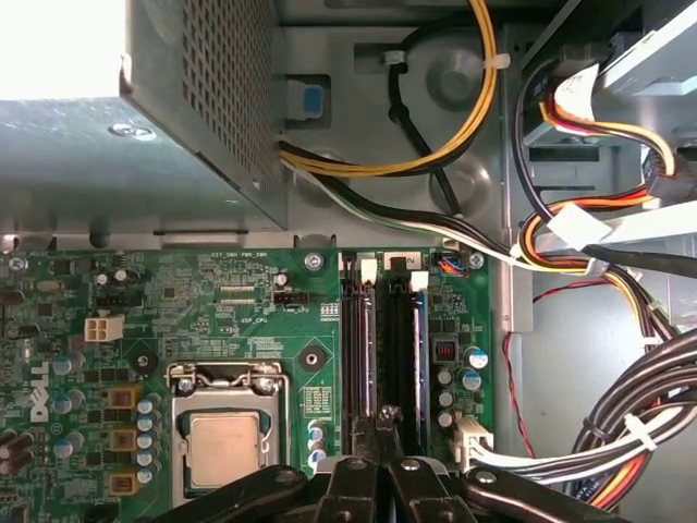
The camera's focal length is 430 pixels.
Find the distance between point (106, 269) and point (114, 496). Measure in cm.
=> ~10.0 cm
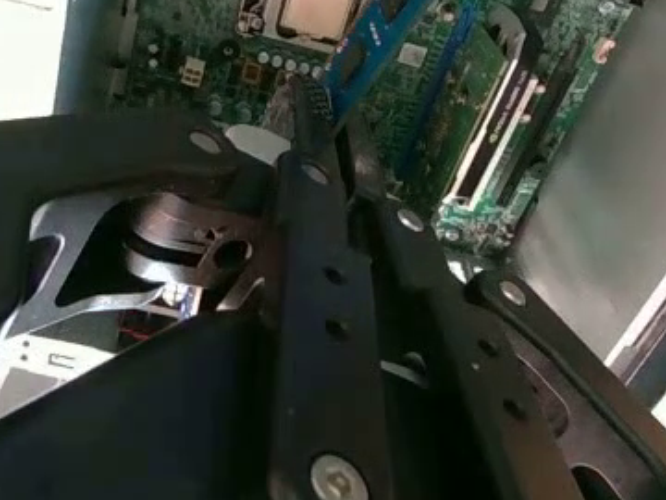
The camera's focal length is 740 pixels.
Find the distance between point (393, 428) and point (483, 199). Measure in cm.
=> ~36.4 cm
